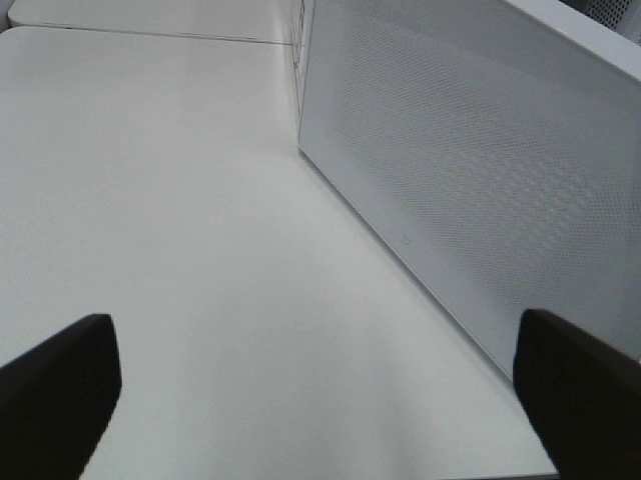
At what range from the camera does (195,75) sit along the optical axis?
62.9 cm

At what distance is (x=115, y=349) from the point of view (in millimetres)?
120

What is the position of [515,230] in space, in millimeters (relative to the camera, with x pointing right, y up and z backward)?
(130, -8, -329)

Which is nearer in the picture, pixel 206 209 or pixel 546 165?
pixel 546 165

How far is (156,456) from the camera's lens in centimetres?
32.8

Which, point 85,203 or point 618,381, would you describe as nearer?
point 618,381

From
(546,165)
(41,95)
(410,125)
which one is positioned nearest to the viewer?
(546,165)

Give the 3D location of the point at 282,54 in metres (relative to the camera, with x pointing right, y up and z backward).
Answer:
(-0.049, 0.227, -0.687)

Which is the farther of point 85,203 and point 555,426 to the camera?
point 85,203

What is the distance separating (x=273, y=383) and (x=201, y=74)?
420mm

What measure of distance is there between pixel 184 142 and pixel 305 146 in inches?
5.23

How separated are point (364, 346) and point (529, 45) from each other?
0.248 m

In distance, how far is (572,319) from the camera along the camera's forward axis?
31.3cm

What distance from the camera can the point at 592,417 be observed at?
0.093 metres

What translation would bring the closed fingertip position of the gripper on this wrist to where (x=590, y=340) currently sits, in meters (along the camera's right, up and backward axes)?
(0.055, 0.007, 0.020)

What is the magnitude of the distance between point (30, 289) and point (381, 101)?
0.319 metres

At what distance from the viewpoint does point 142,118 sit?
56.0 cm

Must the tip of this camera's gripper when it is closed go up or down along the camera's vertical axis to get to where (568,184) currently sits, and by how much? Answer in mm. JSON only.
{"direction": "up", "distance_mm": 51}

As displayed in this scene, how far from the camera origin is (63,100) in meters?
0.564

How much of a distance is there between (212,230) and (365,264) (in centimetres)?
14.6

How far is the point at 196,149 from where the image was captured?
1.757 feet

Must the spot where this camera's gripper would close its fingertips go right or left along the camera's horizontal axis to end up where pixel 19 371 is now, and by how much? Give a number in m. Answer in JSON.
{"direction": "left", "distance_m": 0.053}

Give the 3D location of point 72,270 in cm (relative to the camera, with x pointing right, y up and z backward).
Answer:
(-20.5, -4.4, -41.6)

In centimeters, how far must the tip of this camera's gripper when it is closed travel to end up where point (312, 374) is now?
27.3

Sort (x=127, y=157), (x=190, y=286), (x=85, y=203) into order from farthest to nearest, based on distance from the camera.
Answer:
(x=127, y=157) > (x=85, y=203) > (x=190, y=286)

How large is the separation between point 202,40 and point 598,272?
1.907 ft

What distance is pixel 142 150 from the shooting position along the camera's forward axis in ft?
1.721
